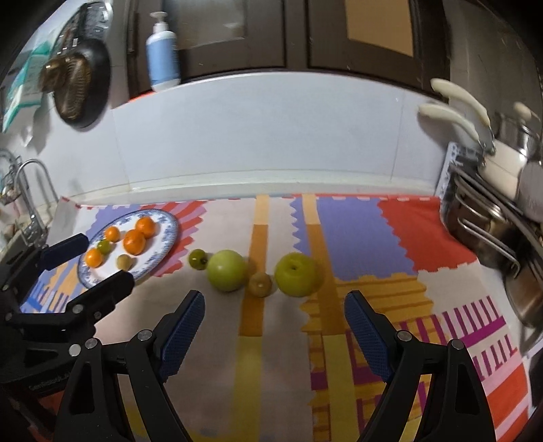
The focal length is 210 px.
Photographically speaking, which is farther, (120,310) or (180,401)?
(120,310)

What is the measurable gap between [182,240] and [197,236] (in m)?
0.027

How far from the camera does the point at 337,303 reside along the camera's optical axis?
0.744 ft

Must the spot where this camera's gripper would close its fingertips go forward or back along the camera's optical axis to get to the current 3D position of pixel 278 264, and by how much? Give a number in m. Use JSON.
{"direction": "forward", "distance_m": 0.099}

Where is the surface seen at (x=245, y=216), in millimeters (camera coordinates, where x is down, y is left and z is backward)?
(-31, 53, -370)

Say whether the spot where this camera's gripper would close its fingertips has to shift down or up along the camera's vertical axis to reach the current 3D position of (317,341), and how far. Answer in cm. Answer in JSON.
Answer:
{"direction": "down", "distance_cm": 7.4}

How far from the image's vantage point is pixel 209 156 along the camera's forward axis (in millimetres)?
369

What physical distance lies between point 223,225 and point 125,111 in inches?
12.89

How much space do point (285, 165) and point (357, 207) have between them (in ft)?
0.517

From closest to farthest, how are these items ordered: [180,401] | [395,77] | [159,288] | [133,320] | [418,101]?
1. [180,401]
2. [133,320]
3. [159,288]
4. [418,101]
5. [395,77]

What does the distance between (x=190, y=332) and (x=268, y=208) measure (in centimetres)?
31.0

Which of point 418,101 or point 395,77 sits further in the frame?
point 395,77

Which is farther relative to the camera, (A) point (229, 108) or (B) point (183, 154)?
(B) point (183, 154)

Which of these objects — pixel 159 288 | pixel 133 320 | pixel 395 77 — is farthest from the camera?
pixel 395 77

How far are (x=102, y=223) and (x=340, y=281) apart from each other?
51.7cm

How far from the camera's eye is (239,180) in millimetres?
393

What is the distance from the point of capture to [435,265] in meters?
0.257

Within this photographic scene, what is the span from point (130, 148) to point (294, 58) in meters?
0.383

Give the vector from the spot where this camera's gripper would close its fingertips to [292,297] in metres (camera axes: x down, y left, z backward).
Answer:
(0.038, -0.020, -0.109)

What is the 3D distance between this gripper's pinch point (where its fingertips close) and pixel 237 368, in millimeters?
108

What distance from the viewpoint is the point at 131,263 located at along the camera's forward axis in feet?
0.892

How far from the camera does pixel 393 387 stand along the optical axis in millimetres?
44

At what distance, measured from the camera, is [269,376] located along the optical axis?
0.536ft

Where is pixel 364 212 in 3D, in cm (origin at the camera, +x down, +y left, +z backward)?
(-4.0, -16.8, -36.6)

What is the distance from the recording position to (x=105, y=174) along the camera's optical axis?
0.377m

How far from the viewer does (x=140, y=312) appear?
0.695 feet

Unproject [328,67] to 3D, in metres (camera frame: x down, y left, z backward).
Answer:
(-0.321, -0.103, -0.301)
